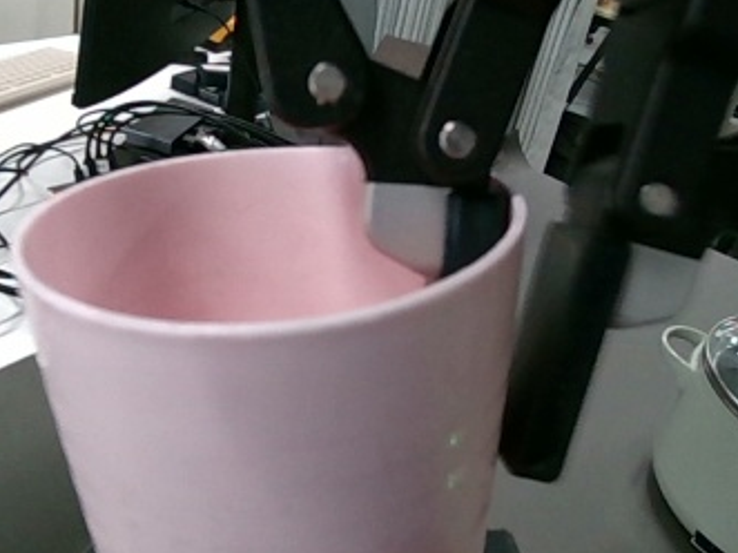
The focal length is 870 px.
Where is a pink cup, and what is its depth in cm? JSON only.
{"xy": [277, 406], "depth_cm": 8.8}
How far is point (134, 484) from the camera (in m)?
0.098
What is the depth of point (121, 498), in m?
0.100
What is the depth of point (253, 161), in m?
0.146
